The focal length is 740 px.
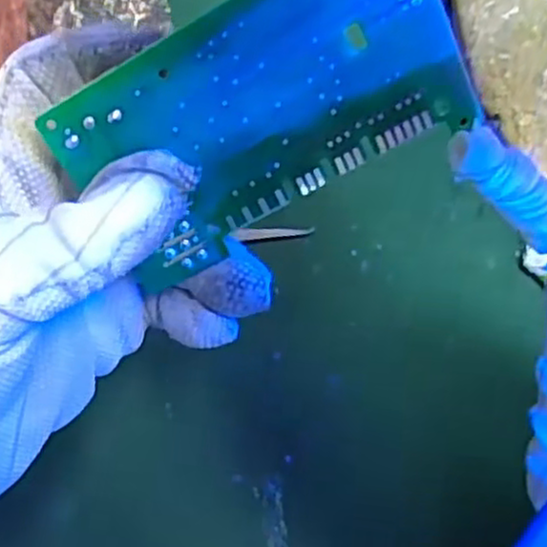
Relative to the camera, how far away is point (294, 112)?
0.192 meters

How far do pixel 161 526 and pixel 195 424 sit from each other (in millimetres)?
44

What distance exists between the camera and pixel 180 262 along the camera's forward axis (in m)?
0.207

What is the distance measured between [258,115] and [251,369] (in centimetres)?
14.7

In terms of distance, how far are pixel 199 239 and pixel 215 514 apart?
14.8cm

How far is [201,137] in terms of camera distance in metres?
0.191

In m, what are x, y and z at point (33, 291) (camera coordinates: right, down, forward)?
(-0.058, 0.004, 0.172)

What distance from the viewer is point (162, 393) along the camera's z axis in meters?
0.306

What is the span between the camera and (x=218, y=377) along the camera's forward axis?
311mm

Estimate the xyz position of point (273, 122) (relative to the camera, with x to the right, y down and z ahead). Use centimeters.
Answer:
(-0.1, -3.8, 19.2)

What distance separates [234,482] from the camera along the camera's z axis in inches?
12.07

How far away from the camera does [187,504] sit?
0.302 metres

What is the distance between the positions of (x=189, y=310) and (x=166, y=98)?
63 mm

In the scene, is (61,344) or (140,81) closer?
(140,81)

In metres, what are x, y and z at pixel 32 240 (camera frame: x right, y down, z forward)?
(-0.059, -0.008, 0.175)

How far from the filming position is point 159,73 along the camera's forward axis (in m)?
0.183

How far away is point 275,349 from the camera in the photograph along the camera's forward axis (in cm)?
31.6

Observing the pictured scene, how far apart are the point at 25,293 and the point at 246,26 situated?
0.272 ft

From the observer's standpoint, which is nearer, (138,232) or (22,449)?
(138,232)

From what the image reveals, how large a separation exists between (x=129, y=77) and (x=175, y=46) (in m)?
0.013
